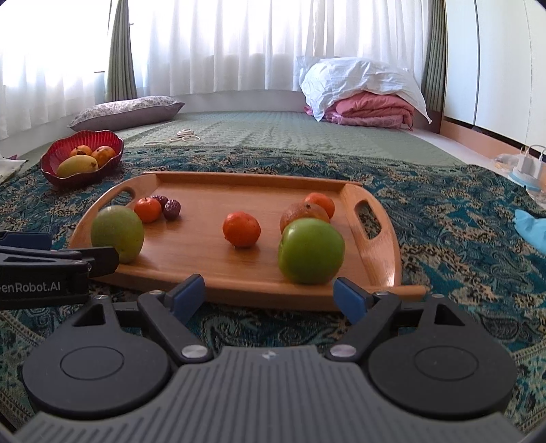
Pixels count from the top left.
Given pixel (326,109) and pixel (427,187), return the one closer to the camera.
Pixel (427,187).
what depth is pixel (199,98) at
Answer in feet. A rough figure will do.
Approx. 5 feet.
Camera-to-pixel (267,54) range in feet? A rough figure will do.
Approx. 5 feet.
